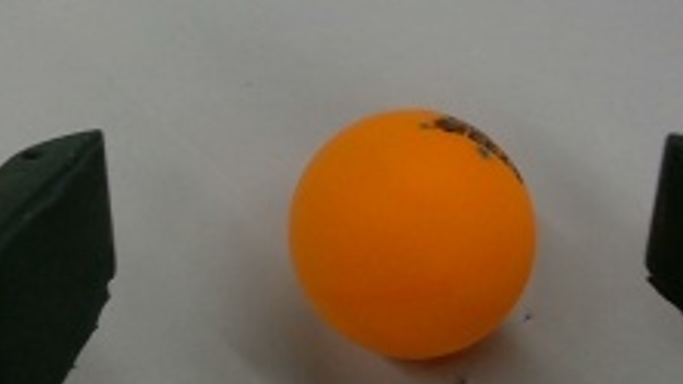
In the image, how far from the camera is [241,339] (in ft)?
0.416

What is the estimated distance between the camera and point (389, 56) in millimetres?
153

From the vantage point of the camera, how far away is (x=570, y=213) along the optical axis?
0.460 ft

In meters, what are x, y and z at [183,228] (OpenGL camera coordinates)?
(-0.032, -0.007, -0.134)

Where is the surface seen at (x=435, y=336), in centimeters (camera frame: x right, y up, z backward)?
(1.4, -2.1, -10.3)

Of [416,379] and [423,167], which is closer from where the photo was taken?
[423,167]

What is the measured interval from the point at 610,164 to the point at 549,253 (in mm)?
26

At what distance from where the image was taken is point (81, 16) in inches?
6.03

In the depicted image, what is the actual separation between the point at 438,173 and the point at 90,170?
1.86 inches

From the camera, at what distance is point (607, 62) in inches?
6.14

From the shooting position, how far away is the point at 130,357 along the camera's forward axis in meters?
0.124

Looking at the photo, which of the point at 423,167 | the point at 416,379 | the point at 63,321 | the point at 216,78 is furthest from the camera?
the point at 216,78

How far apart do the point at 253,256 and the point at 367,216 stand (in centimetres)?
4.3

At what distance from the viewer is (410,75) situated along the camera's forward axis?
0.152 meters

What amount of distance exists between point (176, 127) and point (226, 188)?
1.8cm

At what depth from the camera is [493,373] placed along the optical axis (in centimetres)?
12.7

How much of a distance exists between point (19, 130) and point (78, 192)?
0.073m

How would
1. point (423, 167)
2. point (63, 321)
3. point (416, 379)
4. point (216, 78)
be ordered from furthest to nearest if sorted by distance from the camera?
point (216, 78), point (416, 379), point (423, 167), point (63, 321)

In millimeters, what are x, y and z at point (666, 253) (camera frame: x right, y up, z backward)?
(44, -8, -93)

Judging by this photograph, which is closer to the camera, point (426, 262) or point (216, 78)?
point (426, 262)

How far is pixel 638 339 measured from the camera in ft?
0.430

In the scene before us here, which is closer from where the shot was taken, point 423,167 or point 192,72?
point 423,167

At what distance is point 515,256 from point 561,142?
0.055 meters
